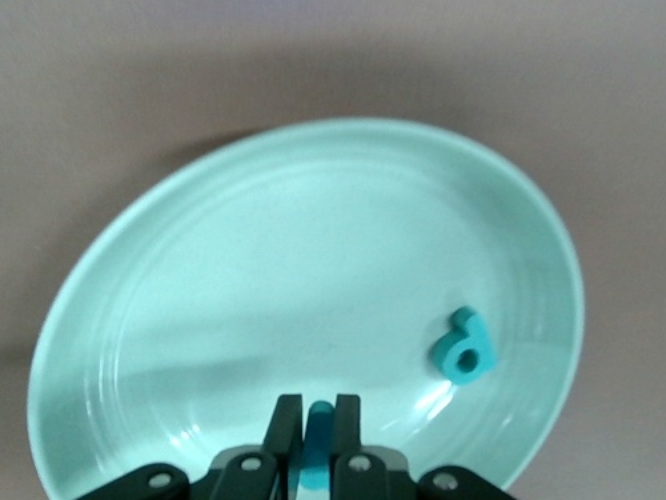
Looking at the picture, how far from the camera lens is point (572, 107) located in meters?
0.19

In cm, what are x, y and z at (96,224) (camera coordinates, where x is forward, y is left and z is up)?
(16.7, 7.5, 0.8)

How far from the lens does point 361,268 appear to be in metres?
0.19

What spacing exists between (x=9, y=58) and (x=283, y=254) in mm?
98

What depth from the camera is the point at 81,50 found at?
0.15 meters

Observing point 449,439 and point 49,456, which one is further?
point 449,439

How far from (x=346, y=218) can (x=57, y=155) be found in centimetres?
9.3

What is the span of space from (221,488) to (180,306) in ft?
0.26

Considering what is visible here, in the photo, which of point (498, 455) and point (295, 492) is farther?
point (498, 455)

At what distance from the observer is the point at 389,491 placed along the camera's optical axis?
0.364ft

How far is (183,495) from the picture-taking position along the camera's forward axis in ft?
0.37

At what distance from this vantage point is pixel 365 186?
0.588ft

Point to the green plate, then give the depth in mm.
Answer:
(231, 266), 179 mm

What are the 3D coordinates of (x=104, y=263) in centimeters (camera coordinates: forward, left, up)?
(15.1, 6.6, -0.4)

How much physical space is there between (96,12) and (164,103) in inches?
1.17

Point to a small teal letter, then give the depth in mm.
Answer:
[315,443], 152 mm

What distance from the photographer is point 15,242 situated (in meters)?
0.16

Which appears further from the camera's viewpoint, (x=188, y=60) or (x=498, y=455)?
(x=498, y=455)

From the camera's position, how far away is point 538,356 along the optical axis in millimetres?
216
